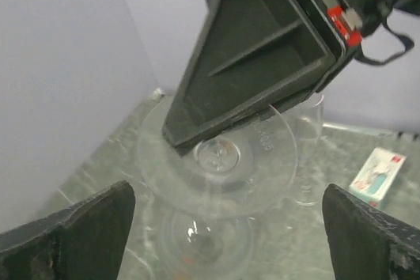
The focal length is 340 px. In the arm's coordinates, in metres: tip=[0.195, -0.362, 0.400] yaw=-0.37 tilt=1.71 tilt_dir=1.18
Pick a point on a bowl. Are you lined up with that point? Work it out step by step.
Bowl: at (211, 253)
Where the gripper would land if lowered vertically: (232, 210)
Offset right in the image ≈ -0.093 m
Offset up in the image ≈ 0.197 m (as if seen from straight overhead; perspective puts the point's pixel below the landing spot)
Image right, in the arm's axes = (cos(yaw), sin(yaw)) = (cos(-0.37), sin(-0.37)) = (0.932, -0.362)
Image up, in the arm's axes = (-sin(yaw), cos(yaw)) = (0.362, 0.932)
Move = offset right × image right + offset up × image up = -0.093 × (0.932, -0.362) + 0.197 × (0.362, 0.932) = (-0.015, 0.217) m
Target = tip + move = (0.195, -0.362) + (-0.015, 0.217) = (0.180, -0.145) m
Length of the move = √((-0.015)² + 0.217²) = 0.218 m
Lined up (within 0.02 m)? 0.218 ≥ 0.02, so no
